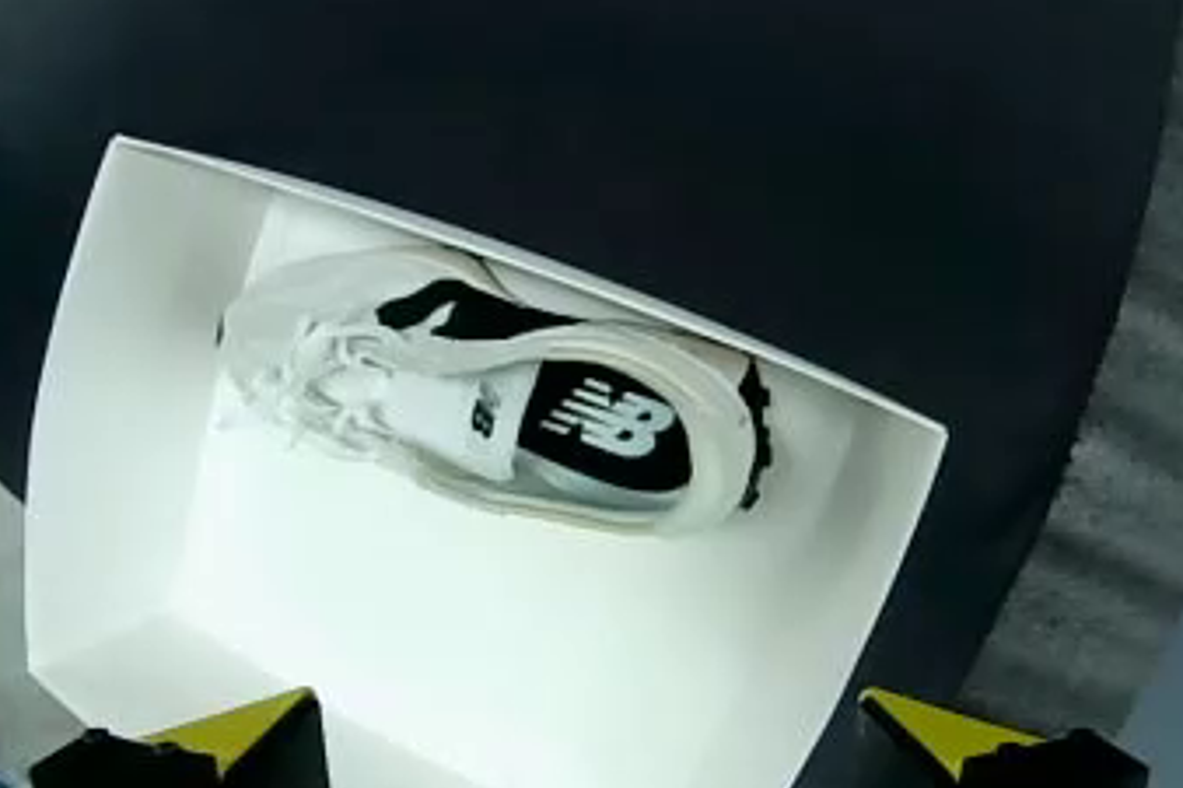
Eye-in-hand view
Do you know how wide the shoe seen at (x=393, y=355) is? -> 3.4 inches
